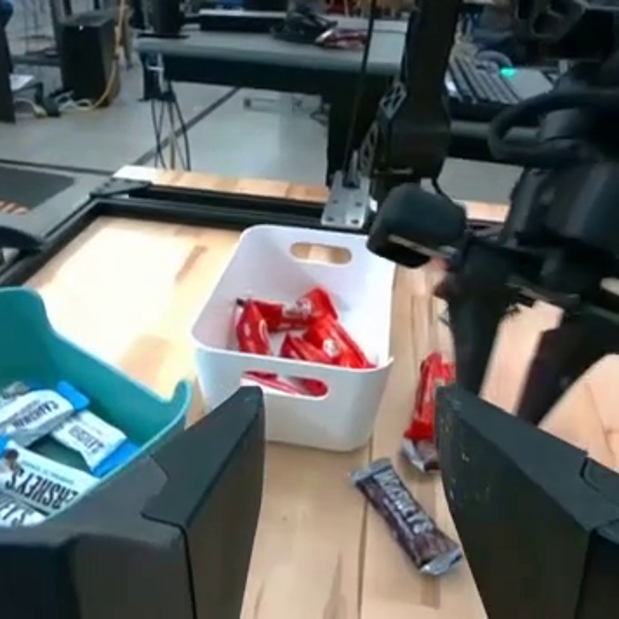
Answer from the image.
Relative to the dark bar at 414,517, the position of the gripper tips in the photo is higher.
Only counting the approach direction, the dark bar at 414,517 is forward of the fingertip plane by 7.4 in.
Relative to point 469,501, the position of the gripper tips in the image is higher.
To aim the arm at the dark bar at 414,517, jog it 2.4 in right and 7.3 in down.
